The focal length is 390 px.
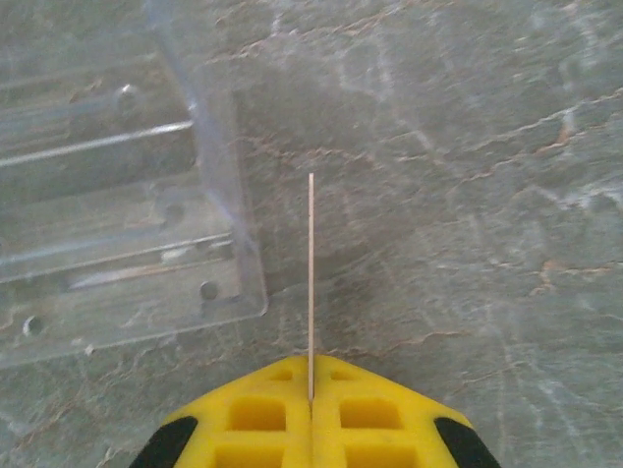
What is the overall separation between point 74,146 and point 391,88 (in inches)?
4.78

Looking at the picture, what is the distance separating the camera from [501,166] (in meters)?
0.137

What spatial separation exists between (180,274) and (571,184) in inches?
5.63

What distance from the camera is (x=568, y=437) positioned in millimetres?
123

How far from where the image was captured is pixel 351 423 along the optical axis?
73 mm

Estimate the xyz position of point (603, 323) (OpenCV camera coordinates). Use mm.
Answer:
(99, 30, 128)

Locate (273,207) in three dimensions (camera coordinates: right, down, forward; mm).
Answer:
(-14, -9, 138)

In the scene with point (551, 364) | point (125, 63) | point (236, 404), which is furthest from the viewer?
point (125, 63)

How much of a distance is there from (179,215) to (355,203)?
0.208ft

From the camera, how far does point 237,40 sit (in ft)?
0.487

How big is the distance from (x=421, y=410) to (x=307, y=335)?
6.8 centimetres

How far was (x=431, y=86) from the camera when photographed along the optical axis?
143 mm

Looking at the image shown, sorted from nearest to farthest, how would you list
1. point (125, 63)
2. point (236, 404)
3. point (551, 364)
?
point (236, 404) → point (551, 364) → point (125, 63)

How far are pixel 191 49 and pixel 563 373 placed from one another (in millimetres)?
178

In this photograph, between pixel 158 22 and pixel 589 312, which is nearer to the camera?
pixel 589 312

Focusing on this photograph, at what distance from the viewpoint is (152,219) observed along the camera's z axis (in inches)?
5.47

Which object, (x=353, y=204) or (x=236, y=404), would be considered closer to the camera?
(x=236, y=404)

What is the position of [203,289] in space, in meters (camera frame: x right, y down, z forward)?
(-0.038, 0.019, 0.135)

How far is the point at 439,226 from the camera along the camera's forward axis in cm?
13.5

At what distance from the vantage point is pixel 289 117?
0.469 feet

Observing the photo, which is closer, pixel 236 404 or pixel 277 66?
pixel 236 404

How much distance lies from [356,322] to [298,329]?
2.0 cm

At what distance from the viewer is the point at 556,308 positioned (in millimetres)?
130
